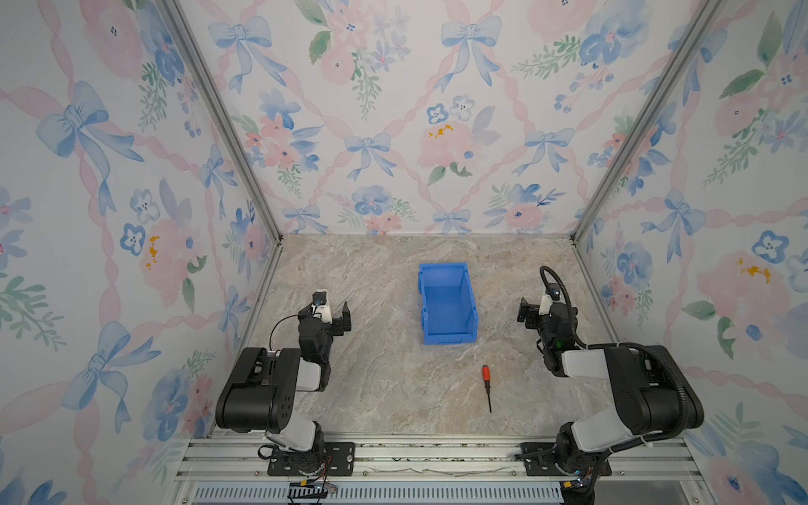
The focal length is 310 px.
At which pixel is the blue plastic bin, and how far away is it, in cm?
(448, 310), 101.4 cm
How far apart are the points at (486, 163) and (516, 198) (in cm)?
18.9
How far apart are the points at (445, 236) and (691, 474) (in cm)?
94.9
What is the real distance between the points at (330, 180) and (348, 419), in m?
0.746
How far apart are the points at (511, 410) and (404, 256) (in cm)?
61.1
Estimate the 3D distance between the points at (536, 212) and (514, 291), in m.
0.329
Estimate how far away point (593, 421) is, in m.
0.596
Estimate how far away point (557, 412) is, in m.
0.827
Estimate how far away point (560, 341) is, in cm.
73.9
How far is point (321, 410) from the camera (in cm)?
83.2
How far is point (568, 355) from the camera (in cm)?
68.3
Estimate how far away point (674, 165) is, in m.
0.814
